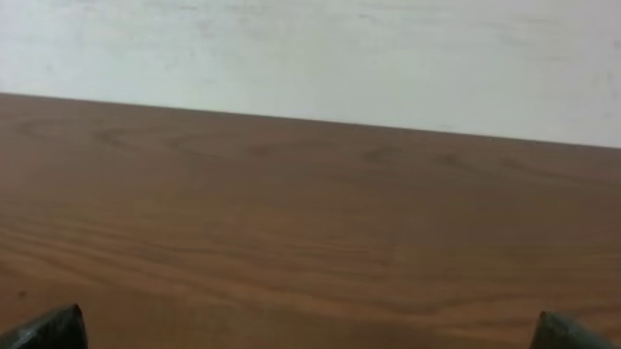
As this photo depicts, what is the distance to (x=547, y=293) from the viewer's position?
34.9 centimetres

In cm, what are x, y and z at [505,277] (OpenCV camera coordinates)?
(15.8, 8.3, 36.5)

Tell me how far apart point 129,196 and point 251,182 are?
12.2cm

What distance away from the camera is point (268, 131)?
1.925ft

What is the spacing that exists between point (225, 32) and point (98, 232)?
1.016ft

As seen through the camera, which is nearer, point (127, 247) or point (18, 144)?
point (127, 247)

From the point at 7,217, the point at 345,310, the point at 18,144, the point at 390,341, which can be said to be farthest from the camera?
the point at 18,144

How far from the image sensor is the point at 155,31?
1.951 ft

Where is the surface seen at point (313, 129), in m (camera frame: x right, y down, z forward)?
(0.003, -0.059, 0.596)

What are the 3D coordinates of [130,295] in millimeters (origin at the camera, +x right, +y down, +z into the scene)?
(-132, 89, 330)

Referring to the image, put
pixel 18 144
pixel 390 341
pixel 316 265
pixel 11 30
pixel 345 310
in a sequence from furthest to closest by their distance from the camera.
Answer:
1. pixel 11 30
2. pixel 18 144
3. pixel 316 265
4. pixel 345 310
5. pixel 390 341

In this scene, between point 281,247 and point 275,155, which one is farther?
point 275,155

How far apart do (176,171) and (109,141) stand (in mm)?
116

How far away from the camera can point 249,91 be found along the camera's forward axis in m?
0.616

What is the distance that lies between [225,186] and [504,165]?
324 millimetres

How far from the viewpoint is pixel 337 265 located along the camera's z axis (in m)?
0.368

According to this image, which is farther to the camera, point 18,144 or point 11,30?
point 11,30

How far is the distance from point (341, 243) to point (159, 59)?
38.4 centimetres

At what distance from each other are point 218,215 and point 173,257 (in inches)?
2.62

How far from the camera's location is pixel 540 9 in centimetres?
52.2

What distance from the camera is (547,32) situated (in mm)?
532

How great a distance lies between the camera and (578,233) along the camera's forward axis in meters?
0.421

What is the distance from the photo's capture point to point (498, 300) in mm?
341
